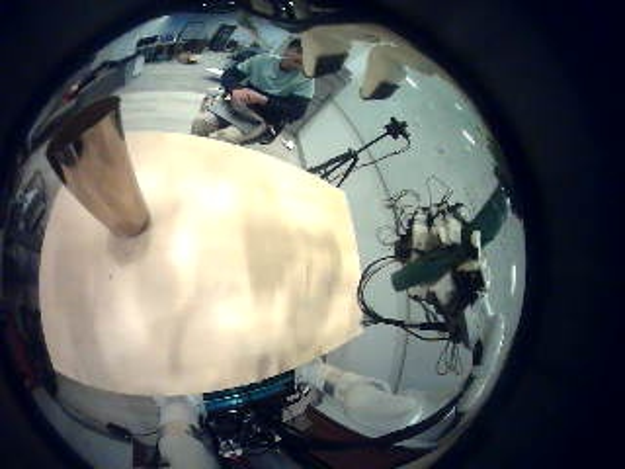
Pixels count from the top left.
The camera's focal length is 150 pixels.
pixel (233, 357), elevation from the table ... 0.0 cm
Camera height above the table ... 35.7 cm
